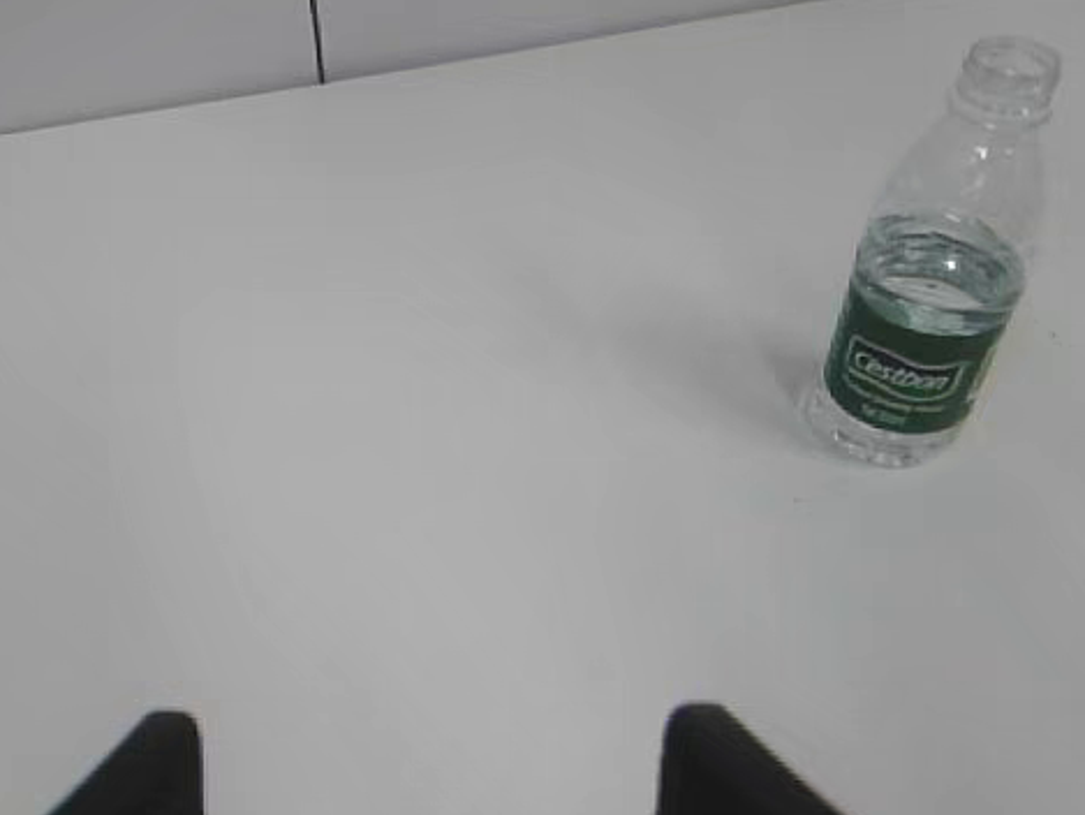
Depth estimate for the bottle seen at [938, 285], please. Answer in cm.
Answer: 41.5 centimetres
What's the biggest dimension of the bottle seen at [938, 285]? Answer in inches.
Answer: 6.6 inches
